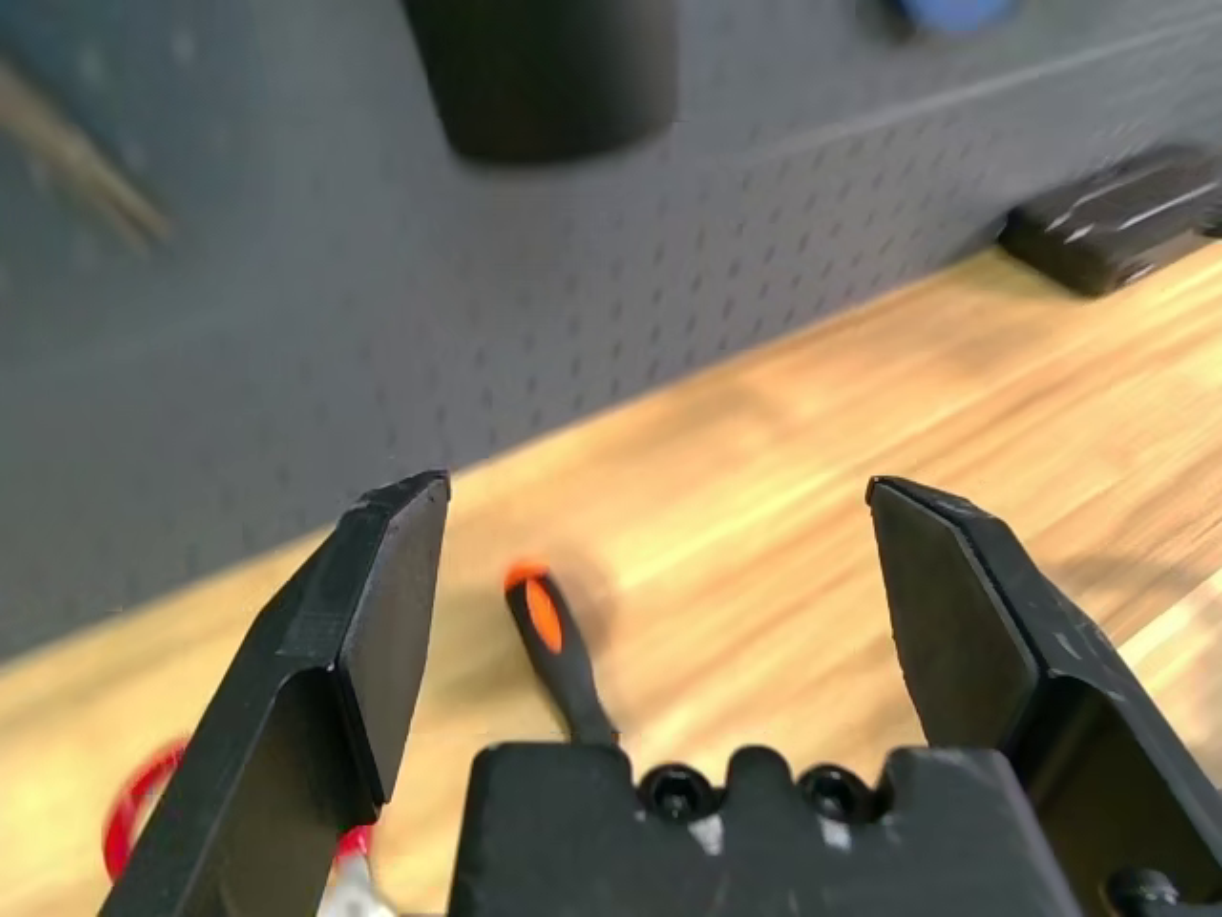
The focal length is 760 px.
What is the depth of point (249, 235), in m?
0.249
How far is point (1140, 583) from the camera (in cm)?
33.6
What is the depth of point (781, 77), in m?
0.327
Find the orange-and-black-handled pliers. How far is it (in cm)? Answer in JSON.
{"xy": [545, 621], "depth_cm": 30.8}
